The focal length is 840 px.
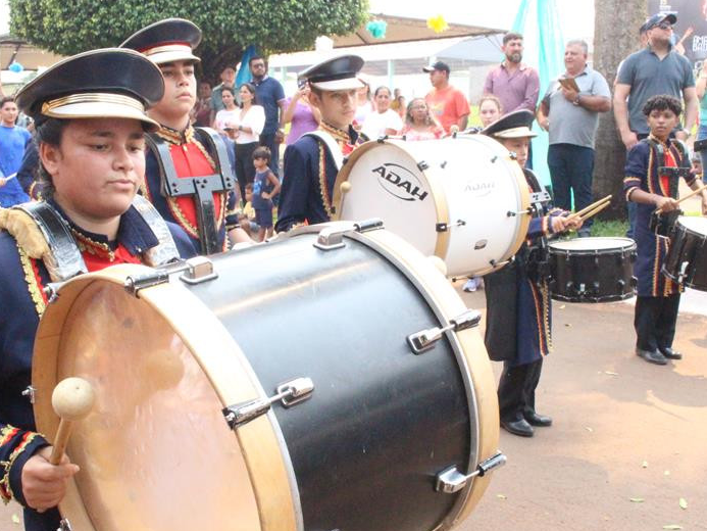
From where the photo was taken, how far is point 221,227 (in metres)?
3.93

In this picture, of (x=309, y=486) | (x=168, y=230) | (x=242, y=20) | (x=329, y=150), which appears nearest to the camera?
(x=309, y=486)

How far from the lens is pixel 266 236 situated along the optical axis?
10.0 m

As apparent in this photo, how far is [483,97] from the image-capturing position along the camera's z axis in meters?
7.86

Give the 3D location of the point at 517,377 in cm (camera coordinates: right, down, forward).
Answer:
(93, 64, 473)

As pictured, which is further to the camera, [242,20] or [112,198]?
[242,20]

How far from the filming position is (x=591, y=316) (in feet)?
23.6

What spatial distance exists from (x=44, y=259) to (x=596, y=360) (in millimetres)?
4764

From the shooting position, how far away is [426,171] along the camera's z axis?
4.23m

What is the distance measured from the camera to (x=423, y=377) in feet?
5.94

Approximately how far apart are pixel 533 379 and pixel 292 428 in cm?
345

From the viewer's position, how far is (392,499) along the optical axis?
1760 millimetres

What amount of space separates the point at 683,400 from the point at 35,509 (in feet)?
14.3

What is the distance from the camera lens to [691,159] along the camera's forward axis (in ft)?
19.2

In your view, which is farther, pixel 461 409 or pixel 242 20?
pixel 242 20

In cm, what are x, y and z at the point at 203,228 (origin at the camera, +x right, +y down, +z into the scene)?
(-68, -17, 381)

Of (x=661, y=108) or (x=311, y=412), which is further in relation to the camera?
(x=661, y=108)

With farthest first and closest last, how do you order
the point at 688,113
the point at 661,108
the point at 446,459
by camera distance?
the point at 688,113, the point at 661,108, the point at 446,459

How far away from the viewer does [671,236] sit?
554 centimetres

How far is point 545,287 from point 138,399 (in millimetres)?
3356

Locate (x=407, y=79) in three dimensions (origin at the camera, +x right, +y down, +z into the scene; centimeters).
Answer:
(218, -750, 3406)

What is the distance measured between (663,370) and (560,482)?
6.46ft

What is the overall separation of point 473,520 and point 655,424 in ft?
5.20
